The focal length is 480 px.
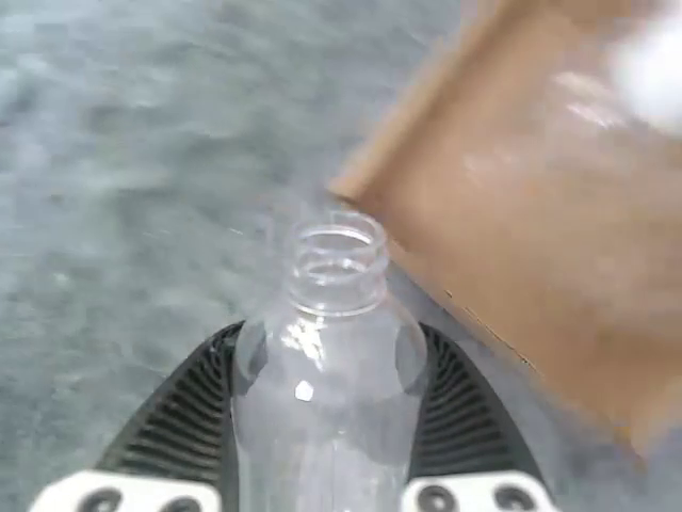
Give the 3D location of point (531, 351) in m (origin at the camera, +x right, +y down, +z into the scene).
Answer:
(0.090, 0.047, 0.239)

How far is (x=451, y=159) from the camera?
0.791ft

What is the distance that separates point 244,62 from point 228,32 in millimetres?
16

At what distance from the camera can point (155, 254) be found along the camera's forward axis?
0.743ft

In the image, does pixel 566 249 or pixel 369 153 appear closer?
pixel 369 153

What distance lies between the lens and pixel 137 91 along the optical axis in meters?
0.229

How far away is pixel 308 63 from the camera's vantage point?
23.8 centimetres

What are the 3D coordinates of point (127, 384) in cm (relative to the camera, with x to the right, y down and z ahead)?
(-10.3, 5.9, 22.3)

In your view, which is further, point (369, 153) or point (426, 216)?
point (426, 216)

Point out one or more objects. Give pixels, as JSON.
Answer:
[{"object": "clear plastic bottle", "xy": [333, 368]}]

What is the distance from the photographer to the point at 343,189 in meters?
0.181

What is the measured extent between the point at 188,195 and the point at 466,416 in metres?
0.177

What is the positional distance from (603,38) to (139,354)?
278 millimetres

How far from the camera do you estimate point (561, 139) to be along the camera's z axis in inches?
9.71

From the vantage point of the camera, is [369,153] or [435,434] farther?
[369,153]

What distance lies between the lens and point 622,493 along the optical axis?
0.238 metres

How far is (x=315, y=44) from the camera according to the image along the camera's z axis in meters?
0.239

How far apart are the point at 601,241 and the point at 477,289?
69mm
